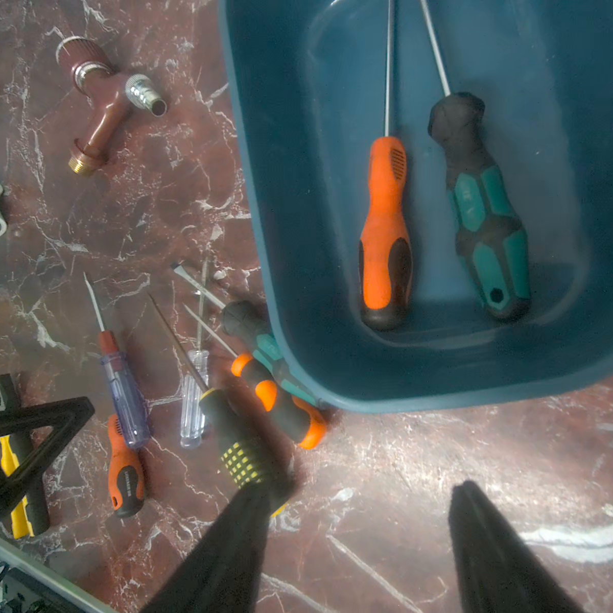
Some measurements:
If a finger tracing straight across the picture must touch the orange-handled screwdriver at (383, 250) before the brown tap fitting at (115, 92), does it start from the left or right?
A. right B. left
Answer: A.
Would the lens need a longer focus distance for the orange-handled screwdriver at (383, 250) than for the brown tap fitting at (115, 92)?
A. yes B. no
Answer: B.
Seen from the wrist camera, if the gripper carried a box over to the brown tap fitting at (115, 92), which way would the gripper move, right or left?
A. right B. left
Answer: B.
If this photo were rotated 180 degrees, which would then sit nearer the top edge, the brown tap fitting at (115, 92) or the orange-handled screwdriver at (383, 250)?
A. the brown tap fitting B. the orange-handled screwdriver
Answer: B.
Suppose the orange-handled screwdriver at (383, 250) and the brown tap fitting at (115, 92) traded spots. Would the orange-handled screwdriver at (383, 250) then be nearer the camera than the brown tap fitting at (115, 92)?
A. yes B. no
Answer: B.
